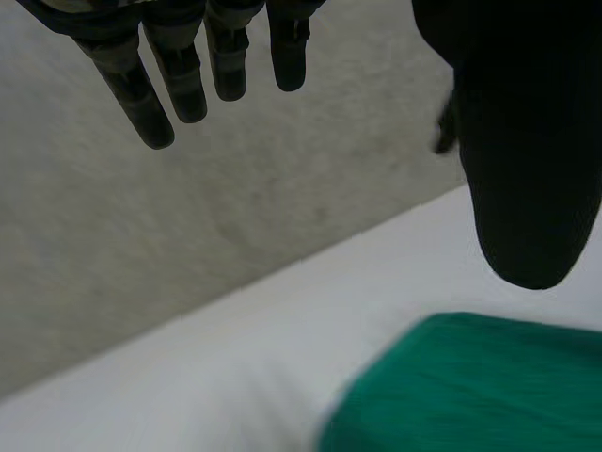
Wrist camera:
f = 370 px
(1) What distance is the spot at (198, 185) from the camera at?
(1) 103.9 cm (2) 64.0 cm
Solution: 2
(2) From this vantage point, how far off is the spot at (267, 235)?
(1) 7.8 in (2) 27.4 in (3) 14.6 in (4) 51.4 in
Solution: 2
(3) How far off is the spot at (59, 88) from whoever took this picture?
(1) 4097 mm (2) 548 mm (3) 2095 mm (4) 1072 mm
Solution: 2
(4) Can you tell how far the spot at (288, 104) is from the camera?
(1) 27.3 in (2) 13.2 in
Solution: 1
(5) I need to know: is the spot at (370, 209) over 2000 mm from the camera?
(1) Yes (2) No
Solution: 2
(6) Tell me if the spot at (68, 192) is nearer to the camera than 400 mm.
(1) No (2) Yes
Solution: 1
